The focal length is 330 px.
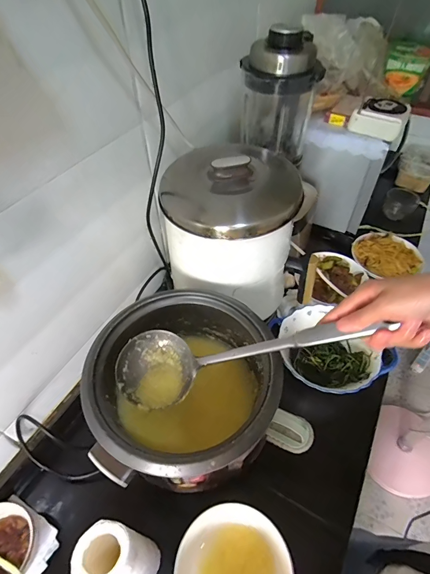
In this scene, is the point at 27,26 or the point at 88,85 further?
the point at 88,85

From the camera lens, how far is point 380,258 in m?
0.91

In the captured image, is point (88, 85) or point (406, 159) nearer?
point (88, 85)

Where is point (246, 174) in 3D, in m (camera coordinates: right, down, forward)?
(0.052, -0.185, 0.548)

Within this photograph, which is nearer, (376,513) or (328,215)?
(328,215)

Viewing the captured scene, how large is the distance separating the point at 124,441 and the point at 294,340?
9.54 inches

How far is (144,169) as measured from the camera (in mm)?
610

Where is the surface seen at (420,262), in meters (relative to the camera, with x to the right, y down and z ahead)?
(0.562, -0.068, 0.913)

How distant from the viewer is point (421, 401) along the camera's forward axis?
155.0 cm

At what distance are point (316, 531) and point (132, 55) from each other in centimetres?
78.7

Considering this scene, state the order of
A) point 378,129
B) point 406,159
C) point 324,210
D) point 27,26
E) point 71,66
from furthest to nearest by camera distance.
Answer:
1. point 406,159
2. point 324,210
3. point 378,129
4. point 71,66
5. point 27,26

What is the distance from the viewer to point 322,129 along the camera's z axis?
0.85 m

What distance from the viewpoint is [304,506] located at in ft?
1.84

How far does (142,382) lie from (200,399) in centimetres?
19.3

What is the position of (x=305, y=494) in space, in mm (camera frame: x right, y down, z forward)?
(155, 358, 577)

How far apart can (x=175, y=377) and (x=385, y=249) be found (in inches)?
28.61

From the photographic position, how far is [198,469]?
389 millimetres

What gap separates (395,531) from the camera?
1.22 meters

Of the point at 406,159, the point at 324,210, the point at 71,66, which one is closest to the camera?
the point at 71,66

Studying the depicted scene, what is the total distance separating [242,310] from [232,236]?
122 mm

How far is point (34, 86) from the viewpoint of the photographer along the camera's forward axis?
0.37m

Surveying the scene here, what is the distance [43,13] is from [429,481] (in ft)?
5.67

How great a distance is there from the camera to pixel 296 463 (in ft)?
2.02
